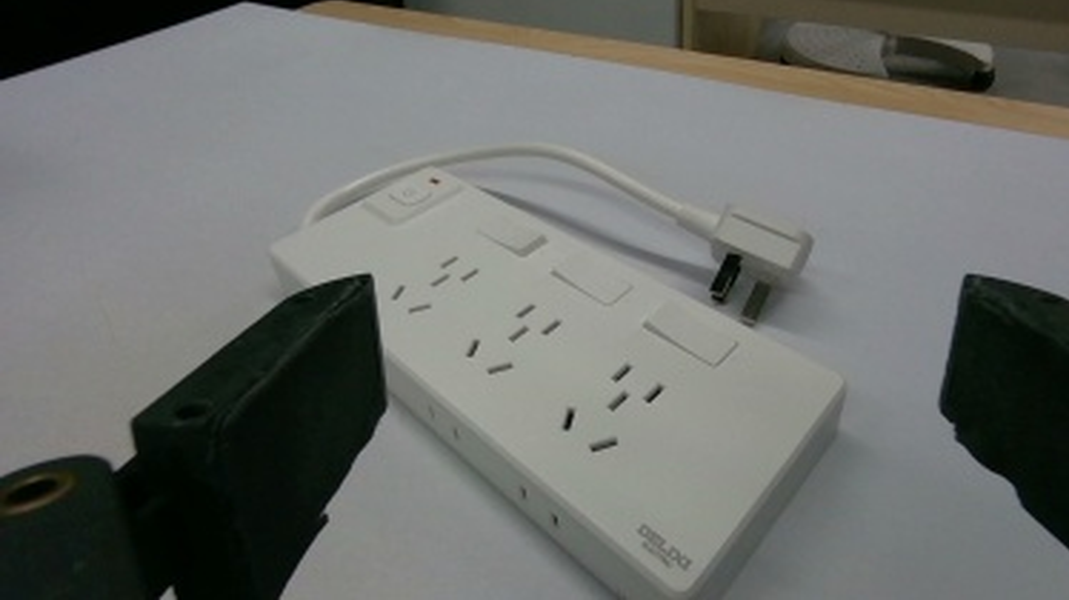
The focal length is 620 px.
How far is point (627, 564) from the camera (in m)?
0.148
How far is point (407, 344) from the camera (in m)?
0.206
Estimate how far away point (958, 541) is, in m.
0.170
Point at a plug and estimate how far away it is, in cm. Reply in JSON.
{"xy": [758, 244], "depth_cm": 22.8}
